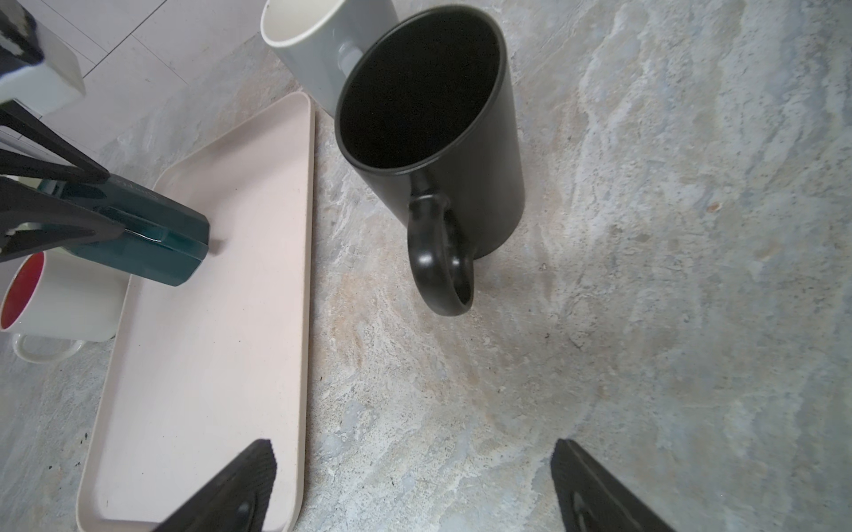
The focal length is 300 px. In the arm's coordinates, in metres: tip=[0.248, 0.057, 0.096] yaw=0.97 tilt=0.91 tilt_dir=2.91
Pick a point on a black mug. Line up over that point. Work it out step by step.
Black mug: pixel (412, 169)
Where the gripper would land: (479, 431)
Error right in the image: about 0.003 m
Error up in the image: about 0.095 m
Image right, in the arm's axes = (cos(yaw), sin(yaw)) = (cos(0.97), sin(0.97)) = (0.565, 0.825)
Image up, in the arm's axes = (-sin(yaw), cos(yaw)) = (-0.825, 0.565)
Move = error right * image right + error up * image up = 0.003 * (0.565, 0.825) + 0.095 * (-0.825, 0.565) = (-0.077, 0.056) m
Target = tip + move = (0.248, 0.057) + (-0.077, 0.056) = (0.171, 0.113) m
Distance to move = sqrt((-0.077)^2 + 0.056^2) = 0.095 m
Lined up already (within 0.02 m)? 0.095 >= 0.02, so no
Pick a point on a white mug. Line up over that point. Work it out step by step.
White mug: pixel (63, 300)
Where the gripper would land: (479, 431)
Error right in the image: about -0.422 m
Error up in the image: about 0.106 m
Image right, in the arm's axes = (cos(yaw), sin(yaw)) = (cos(0.97), sin(0.97)) = (0.565, 0.825)
Image up, in the arm's axes = (-sin(yaw), cos(yaw)) = (-0.825, 0.565)
Move = error right * image right + error up * image up = -0.422 * (0.565, 0.825) + 0.106 * (-0.825, 0.565) = (-0.326, -0.288) m
Target = tip + move = (0.248, 0.057) + (-0.326, -0.288) = (-0.078, -0.231) m
Distance to move = sqrt((-0.326)^2 + (-0.288)^2) = 0.435 m
Lined up already (within 0.02 m)? 0.435 >= 0.02, so no
